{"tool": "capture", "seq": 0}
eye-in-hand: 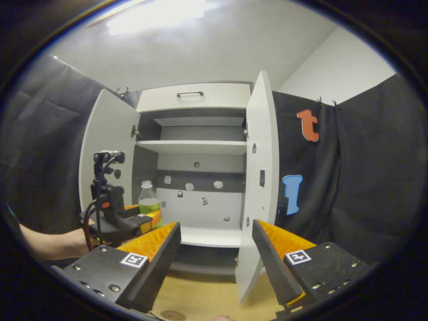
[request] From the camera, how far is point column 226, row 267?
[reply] 49.9cm.
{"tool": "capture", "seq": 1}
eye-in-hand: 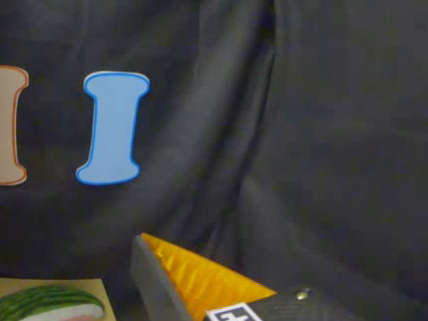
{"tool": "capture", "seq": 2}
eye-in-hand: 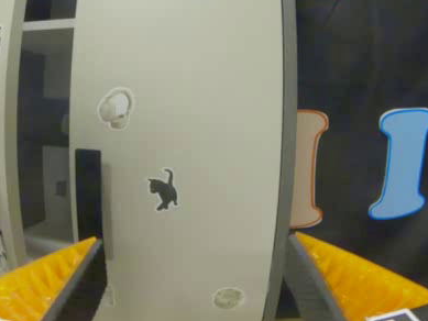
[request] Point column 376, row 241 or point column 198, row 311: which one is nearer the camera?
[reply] Point column 198, row 311.
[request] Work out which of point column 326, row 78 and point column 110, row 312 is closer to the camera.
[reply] Point column 110, row 312.
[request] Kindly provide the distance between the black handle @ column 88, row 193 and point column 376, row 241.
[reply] 73.2cm.
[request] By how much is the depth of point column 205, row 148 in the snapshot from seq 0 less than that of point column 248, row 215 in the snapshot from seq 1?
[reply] 37.4cm.
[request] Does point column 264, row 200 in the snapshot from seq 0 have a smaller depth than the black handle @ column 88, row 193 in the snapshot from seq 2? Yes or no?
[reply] Yes.
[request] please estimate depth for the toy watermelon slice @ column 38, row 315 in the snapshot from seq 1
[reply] 53.2cm.
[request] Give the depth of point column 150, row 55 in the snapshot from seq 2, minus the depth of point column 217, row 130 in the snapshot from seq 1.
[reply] -46.9cm.
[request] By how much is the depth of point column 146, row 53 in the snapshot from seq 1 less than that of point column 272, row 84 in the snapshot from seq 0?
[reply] 123.9cm.
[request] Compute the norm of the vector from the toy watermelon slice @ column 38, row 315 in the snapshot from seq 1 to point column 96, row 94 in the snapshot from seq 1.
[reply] 57.4cm.
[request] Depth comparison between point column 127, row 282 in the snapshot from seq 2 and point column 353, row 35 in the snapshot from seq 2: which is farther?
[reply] Point column 353, row 35 in the snapshot from seq 2.
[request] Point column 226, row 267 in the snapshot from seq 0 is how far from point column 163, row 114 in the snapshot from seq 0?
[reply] 86.1cm.
